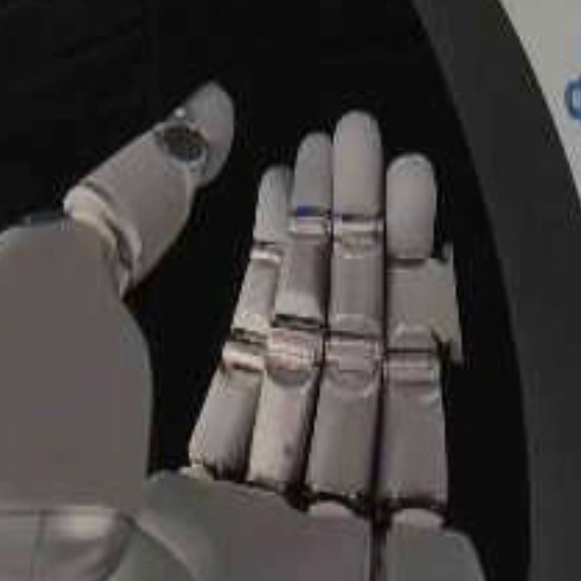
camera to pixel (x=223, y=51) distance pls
64.5 cm, roughly.
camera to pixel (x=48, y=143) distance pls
64.0 cm, roughly.
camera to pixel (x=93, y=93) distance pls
65.6 cm, roughly.
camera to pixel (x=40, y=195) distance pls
61.7 cm, roughly.
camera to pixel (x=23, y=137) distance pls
64.8 cm, roughly.
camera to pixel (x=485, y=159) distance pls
32.1 cm, roughly.
